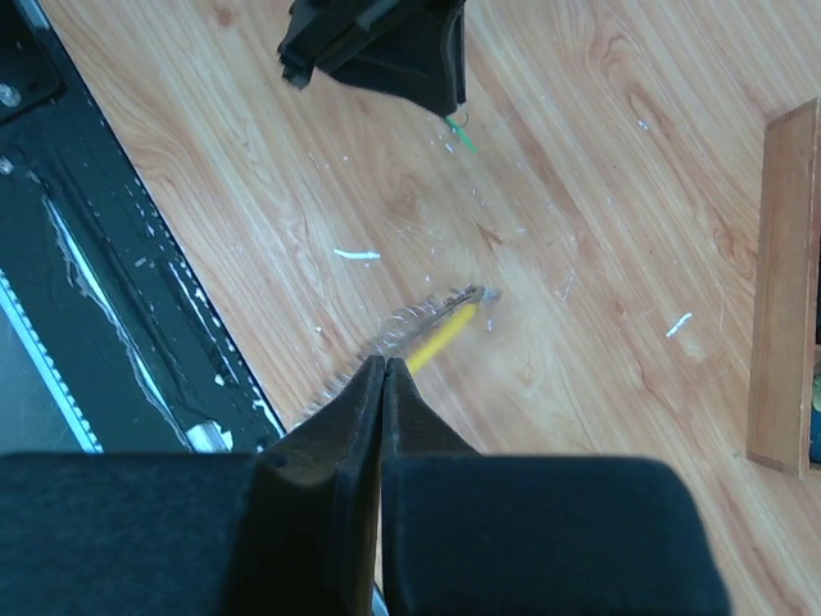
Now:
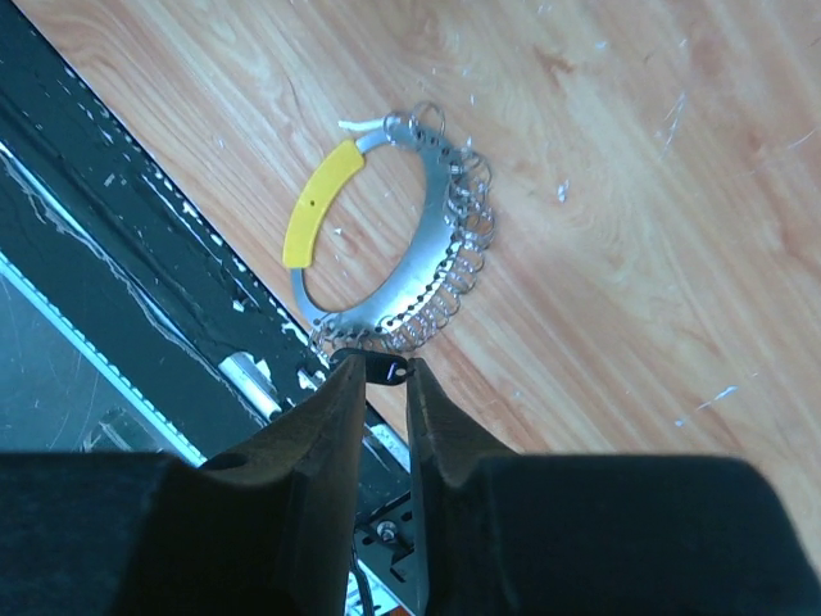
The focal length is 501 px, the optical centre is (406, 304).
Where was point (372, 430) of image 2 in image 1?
hidden
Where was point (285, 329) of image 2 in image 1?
[256, 405]
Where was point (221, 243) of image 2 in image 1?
[219, 325]
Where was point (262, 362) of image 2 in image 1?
[227, 433]
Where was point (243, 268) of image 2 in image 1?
[232, 348]
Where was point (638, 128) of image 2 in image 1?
[544, 287]
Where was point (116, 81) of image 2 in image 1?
[171, 193]
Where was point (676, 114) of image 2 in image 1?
[569, 282]
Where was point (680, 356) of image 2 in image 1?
hidden
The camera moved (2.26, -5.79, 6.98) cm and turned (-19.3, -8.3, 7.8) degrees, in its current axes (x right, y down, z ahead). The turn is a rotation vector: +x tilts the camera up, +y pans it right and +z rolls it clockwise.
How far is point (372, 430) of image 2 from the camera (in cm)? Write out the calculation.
In image 1: hidden, so can't triangulate
Estimated depth ≈ 32.9 cm
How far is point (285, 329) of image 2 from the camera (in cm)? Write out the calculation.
In image 1: (256, 405)
Lens distortion: small
With the camera's turn undone = (256, 405) rotated by (19.3, 8.3, -7.8) degrees = (337, 248)
Disparity in y = 248 - 329 = -81 px
Pixels from centre = 248 - 304 = -56 px
Depth = (focal length · move down - pixels from centre · move ahead) / disparity = (501 · (-5.79) - (-56) · 6.98) / (-81) = (-2900.79 - (-390.88)) / (-81) = -2509.91 / (-81) = 31.0 cm
